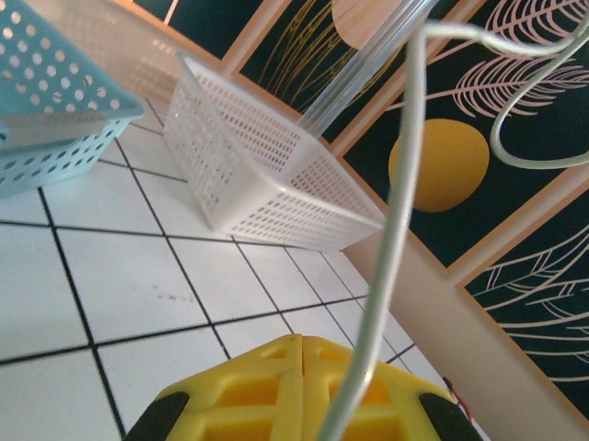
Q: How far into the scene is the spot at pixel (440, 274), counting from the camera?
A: 64.6 cm.
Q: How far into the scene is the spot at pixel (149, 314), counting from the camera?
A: 26.7 cm.
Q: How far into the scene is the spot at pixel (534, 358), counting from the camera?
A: 55.8 cm.
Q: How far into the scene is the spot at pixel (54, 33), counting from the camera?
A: 30.2 cm.
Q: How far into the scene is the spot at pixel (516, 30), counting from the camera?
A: 61.8 cm.
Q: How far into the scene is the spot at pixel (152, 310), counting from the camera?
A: 27.1 cm.
